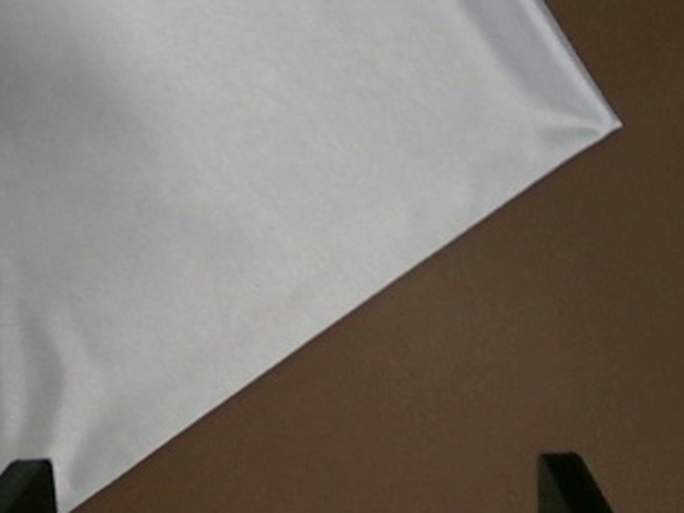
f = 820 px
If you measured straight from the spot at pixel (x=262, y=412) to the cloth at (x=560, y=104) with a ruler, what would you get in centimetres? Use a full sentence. In the real scene, the spot at pixel (x=262, y=412) and the cloth at (x=560, y=104) are separated by 24.4 cm, point to point.
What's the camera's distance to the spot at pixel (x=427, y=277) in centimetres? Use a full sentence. Along the camera's viewing axis, the spot at pixel (x=427, y=277) is 47.1 cm out.
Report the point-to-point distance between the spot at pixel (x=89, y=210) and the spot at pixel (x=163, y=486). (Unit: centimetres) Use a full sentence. Between the spot at pixel (x=89, y=210) and the spot at pixel (x=163, y=486), the distance is 15.7 cm.
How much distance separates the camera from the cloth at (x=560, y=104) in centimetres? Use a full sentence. Measured from the camera, the cloth at (x=560, y=104) is 46.6 cm away.
